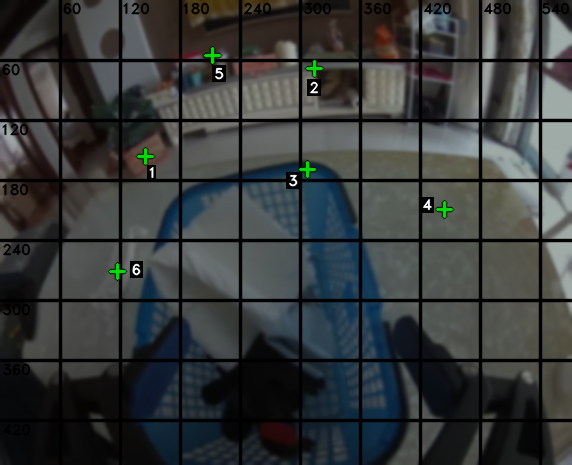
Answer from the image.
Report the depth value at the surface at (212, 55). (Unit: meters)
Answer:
1.38 m or so.
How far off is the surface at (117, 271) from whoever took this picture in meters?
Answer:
Looks like 0.31 m.
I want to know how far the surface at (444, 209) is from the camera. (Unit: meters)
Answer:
I'd say 0.30 m.
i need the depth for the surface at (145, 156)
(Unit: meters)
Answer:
Its depth is about 1.46 m.
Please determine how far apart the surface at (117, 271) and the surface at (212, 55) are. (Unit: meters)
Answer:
The distance is about 1.76 m.
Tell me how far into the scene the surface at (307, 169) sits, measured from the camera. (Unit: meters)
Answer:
It's roughly 0.21 m from the lens.
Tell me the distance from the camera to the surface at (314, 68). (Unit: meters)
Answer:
Close to 1.22 m.
